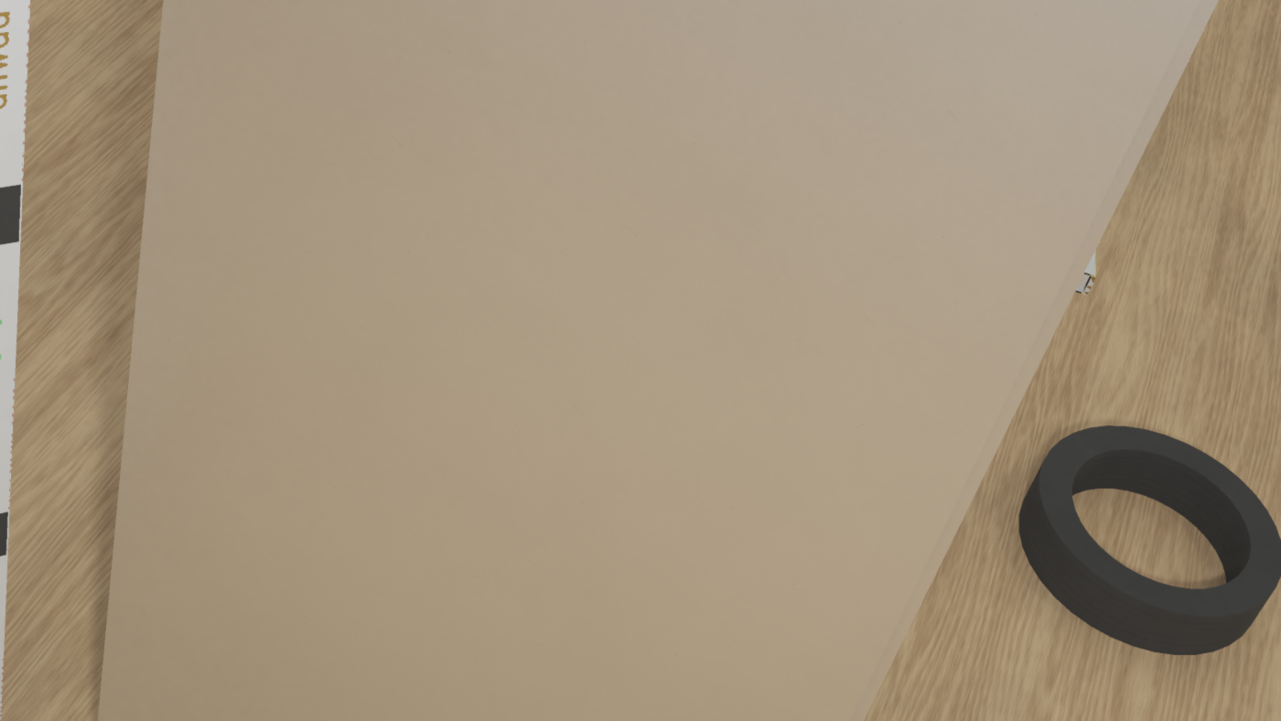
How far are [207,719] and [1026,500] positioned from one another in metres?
0.381

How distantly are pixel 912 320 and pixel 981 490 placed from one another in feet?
1.413

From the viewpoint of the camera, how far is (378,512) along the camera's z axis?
1.705 ft

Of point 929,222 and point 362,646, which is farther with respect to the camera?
point 362,646

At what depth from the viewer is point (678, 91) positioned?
0.418 meters

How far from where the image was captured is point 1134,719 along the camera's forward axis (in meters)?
0.779

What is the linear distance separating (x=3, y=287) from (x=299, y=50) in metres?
0.129

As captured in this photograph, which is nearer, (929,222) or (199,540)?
(929,222)

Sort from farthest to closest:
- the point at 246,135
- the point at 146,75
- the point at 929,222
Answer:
the point at 146,75 → the point at 246,135 → the point at 929,222

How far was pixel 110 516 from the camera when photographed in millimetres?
736

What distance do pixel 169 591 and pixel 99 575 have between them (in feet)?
0.539

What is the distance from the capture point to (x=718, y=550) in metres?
0.493

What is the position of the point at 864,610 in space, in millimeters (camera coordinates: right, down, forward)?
(54, 60, 492)

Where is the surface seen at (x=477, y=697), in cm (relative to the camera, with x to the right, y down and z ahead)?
(-4.4, 9.1, 55.2)

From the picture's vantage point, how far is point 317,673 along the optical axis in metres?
0.566

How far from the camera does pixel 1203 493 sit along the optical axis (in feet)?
2.820

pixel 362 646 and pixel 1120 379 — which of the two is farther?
pixel 1120 379

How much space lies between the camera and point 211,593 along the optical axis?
55.8 centimetres

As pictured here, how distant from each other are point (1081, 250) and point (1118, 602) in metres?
0.409

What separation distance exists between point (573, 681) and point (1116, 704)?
320 mm

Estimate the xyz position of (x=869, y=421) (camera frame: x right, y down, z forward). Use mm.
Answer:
(51, 14, 456)

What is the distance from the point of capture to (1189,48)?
38.4 cm

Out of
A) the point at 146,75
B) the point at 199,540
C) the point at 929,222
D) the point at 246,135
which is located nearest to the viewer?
the point at 929,222
